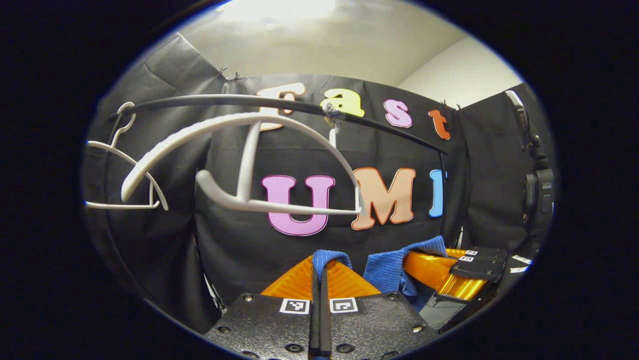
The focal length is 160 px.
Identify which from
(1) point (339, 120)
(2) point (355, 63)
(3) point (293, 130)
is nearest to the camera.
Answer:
(1) point (339, 120)

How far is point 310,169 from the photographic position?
25.54 inches

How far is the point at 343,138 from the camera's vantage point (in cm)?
67.5

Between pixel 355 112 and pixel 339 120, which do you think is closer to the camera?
pixel 339 120

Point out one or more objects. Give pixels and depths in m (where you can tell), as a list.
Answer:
- rail (280, 101): 0.187 m
- blue garment (389, 267): 0.141 m
- white hanger (248, 165)
- cloth (331, 256)

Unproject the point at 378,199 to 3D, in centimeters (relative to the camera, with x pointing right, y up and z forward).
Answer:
(25.4, -8.8, 63.7)

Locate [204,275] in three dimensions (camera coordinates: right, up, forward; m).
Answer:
(-0.562, -0.523, 0.494)

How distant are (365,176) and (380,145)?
192 mm

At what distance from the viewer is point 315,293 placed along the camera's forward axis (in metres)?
0.077

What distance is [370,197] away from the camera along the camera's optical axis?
2.092 ft

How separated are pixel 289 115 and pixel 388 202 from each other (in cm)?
63.7

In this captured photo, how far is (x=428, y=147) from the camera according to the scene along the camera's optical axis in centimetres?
36.9

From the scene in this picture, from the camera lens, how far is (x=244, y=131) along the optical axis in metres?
0.655

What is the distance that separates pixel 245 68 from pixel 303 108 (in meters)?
2.129

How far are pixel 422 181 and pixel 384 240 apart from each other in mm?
370

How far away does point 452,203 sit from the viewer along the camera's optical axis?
2.134 ft

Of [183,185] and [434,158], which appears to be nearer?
[183,185]

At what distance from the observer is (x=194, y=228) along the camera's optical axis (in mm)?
525
